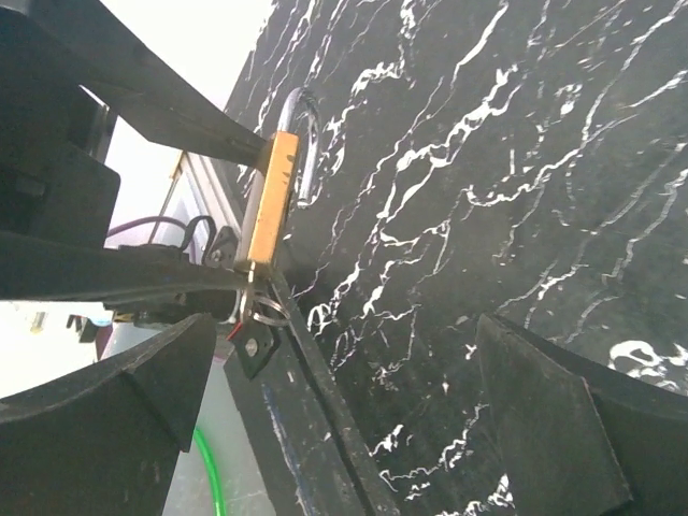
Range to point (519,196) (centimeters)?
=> 29.9 centimeters.
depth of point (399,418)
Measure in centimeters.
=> 35.3 centimeters.
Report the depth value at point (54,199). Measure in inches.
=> 6.8 inches.
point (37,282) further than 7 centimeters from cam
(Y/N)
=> Y.
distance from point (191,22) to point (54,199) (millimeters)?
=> 549 millimeters.
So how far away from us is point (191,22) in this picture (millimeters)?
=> 627 millimeters.
